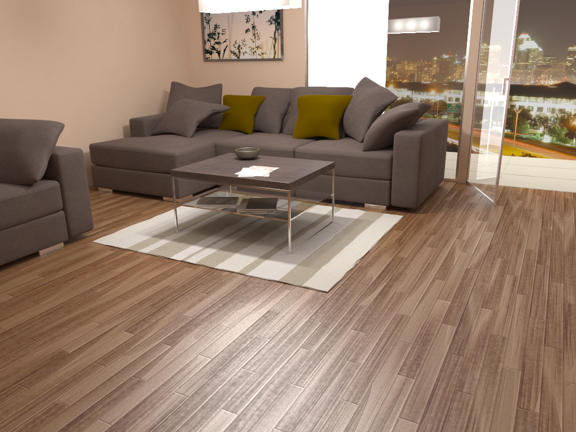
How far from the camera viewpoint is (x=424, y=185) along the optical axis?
15.8ft

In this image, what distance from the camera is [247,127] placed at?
6.08 meters

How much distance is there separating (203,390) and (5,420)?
2.68 feet

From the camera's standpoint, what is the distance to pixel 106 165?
18.1 ft

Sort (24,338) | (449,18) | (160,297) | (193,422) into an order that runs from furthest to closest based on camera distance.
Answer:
(449,18), (160,297), (24,338), (193,422)

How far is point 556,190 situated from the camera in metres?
5.45

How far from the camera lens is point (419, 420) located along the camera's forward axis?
2.05 meters

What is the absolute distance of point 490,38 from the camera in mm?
5068

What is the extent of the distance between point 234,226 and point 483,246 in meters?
2.07

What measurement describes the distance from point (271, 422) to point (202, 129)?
192 inches

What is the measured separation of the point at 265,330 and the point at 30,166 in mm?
2260

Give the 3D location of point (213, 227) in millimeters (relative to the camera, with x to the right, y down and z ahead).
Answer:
(-660, 102, 4419)

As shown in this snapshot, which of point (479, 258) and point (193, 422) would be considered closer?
point (193, 422)

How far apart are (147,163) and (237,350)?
3185 millimetres

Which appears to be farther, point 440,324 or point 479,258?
point 479,258

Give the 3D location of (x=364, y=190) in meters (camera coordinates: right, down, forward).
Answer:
(0.74, -0.25, 4.87)

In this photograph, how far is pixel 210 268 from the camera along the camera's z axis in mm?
3577

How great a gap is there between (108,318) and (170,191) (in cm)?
245

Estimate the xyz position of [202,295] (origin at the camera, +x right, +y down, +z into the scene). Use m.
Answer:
(-0.54, 0.50, 3.17)

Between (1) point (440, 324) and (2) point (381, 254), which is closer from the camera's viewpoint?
(1) point (440, 324)

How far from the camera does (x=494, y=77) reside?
4.94 m

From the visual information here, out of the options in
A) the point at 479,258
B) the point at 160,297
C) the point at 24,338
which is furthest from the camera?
the point at 479,258

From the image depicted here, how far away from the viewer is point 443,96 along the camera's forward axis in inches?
225
